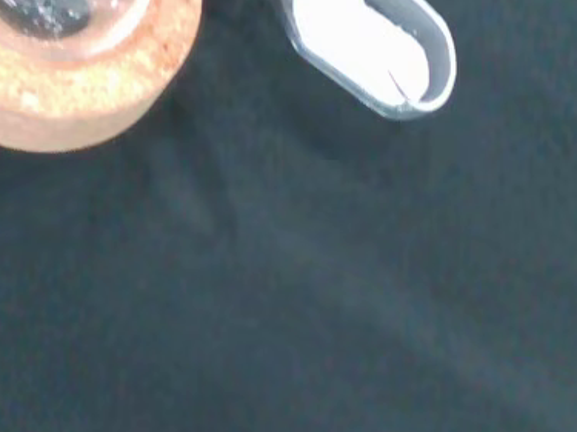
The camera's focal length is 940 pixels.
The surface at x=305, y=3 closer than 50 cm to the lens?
Yep

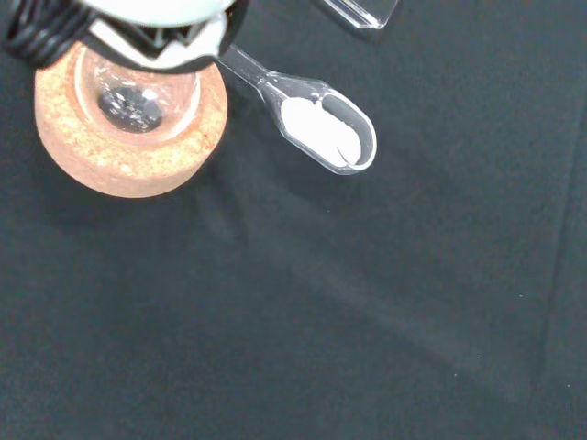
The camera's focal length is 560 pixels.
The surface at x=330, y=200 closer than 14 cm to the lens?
Nope

